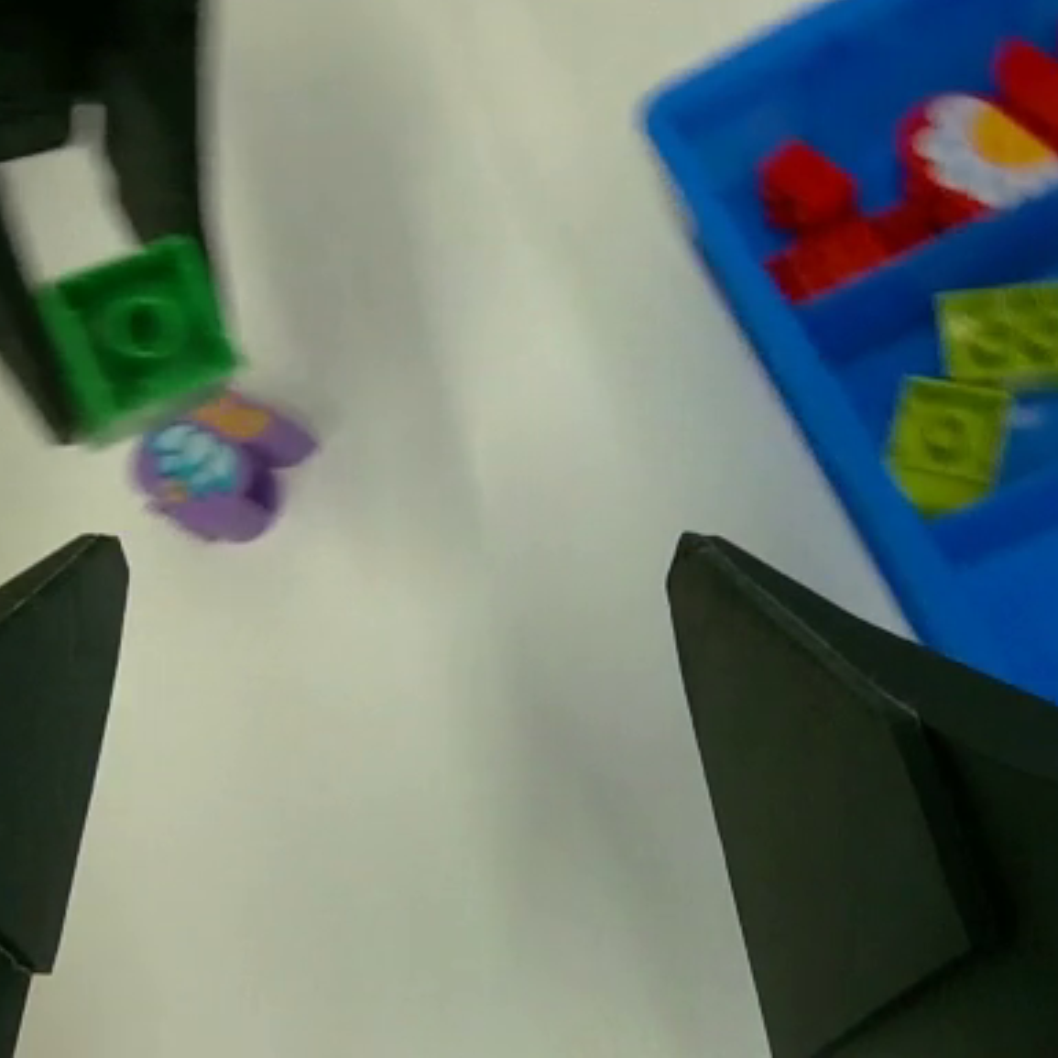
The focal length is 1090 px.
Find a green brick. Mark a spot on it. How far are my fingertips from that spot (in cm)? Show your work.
Where the fingertips would meet: pixel (395, 569), depth ≈ 14.9 cm
Green brick: pixel (949, 432), depth ≈ 35.5 cm
Ahead = object depth - fingertip depth = 35.5 - 14.9 = 20.6 cm
Right of the fingertips ≈ 17.9 cm
Down from the fingertips ≈ -1.5 cm
Straight-line distance = √(ahead² + right² + down²) = √(20.6² + 17.9² + (-1.5)²) = 27.3 cm
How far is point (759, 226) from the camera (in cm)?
41.6
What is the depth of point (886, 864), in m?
0.085
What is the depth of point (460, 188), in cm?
50.2
